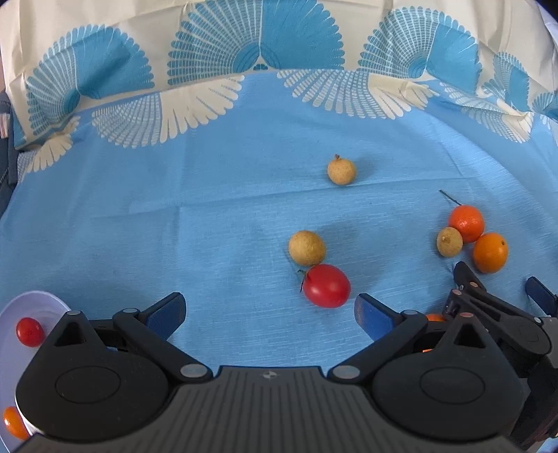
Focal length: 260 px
**Question:** how far the tan longan @ [307, 247] from the small red tomato @ [326, 286]
Report lengths in meters.
**Answer:** 0.033

**Question:** How wide must the gripper open to fit around the small red tomato @ [326, 286]? Report lengths in meters.
**Answer:** 0.034

